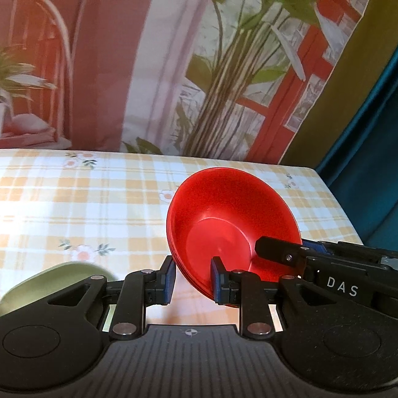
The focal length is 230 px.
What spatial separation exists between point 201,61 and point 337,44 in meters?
0.304

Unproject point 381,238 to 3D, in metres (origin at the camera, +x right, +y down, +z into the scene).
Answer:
(0.418, 0.085, 0.395)

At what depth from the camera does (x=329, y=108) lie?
1.756 feet

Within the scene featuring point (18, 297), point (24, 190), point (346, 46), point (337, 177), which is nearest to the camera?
point (18, 297)

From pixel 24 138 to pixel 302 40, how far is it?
1.971 feet

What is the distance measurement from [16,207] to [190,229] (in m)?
0.251

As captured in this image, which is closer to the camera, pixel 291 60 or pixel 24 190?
pixel 24 190

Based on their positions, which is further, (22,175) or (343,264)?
(22,175)

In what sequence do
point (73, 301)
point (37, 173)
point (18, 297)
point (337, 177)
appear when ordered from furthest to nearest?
1. point (337, 177)
2. point (37, 173)
3. point (18, 297)
4. point (73, 301)

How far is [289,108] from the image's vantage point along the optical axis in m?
0.458

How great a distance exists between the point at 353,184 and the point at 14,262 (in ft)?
2.341

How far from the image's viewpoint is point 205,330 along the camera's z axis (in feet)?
0.195

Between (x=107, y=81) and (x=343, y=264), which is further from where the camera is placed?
(x=107, y=81)

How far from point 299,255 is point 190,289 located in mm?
151

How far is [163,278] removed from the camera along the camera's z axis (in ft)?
0.352

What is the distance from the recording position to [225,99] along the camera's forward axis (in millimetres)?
424

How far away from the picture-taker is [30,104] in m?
0.327

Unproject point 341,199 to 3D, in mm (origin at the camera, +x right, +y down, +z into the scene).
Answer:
(393, -1, 547)

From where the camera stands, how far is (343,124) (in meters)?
0.592

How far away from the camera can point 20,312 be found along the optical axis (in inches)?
2.07

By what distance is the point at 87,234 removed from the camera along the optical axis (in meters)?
0.262

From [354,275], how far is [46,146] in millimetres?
540

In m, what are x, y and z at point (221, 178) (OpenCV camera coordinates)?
(0.019, -0.018, 0.198)
